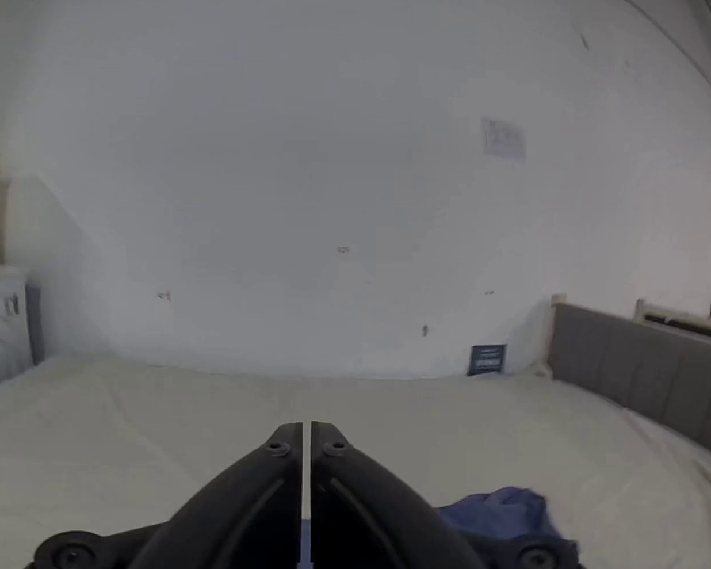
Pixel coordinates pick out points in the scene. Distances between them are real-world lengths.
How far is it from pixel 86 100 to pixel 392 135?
4.199 ft

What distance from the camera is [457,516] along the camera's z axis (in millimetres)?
459

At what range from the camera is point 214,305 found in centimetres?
108.8

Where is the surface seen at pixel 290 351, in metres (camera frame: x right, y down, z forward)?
(-0.232, 0.245, 1.151)

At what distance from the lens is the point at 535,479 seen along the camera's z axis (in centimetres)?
57.5

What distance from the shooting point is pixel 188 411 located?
0.73 metres

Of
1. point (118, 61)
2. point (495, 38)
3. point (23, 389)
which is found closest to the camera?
point (23, 389)

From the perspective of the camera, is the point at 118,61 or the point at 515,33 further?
the point at 515,33

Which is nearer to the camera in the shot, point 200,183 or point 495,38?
point 200,183

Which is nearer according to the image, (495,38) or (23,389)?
(23,389)

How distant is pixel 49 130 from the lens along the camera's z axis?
0.87 m

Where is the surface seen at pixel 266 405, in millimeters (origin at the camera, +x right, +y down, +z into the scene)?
(-243, 342, 856)

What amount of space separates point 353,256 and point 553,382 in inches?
37.28

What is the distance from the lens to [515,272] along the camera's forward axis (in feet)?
4.27

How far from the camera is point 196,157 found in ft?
3.37

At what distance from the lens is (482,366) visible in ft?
4.29

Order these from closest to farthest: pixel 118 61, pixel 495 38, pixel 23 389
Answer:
pixel 23 389 → pixel 118 61 → pixel 495 38

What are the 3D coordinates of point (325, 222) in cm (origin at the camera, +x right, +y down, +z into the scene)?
(-10.1, -21.6, 113.5)

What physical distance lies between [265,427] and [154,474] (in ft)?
1.01

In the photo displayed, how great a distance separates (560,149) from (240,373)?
1688mm

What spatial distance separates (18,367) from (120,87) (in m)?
1.21

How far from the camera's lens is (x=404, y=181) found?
117.4 cm

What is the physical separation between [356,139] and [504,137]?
25.77 inches
